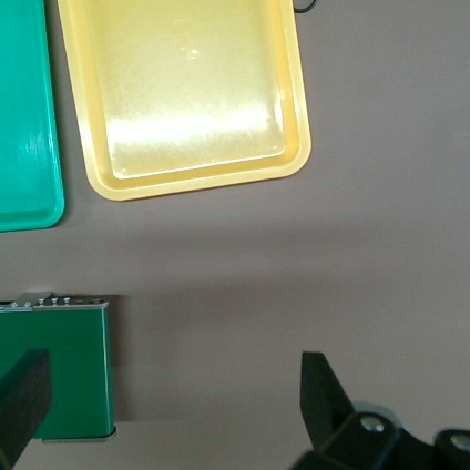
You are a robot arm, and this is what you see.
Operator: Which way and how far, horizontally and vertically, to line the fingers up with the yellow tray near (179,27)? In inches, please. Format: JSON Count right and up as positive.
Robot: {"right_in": -0.8, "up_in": 9.1}
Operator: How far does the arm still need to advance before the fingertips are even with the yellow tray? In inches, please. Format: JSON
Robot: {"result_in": 14.9}
